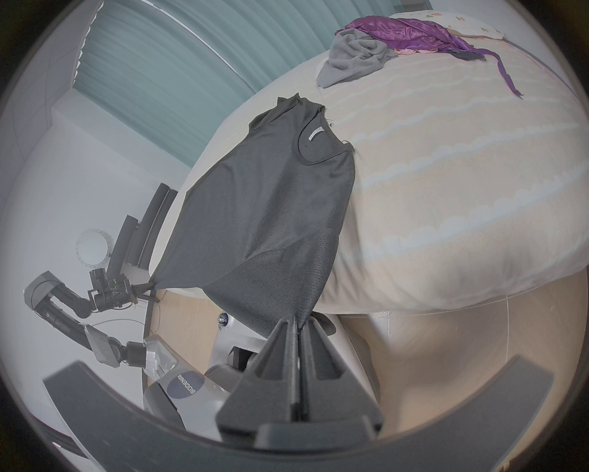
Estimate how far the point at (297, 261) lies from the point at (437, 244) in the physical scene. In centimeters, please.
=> 11.9 centimeters
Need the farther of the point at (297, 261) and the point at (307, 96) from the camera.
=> the point at (307, 96)
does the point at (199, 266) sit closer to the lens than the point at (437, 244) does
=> no
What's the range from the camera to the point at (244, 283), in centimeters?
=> 16.5 centimeters
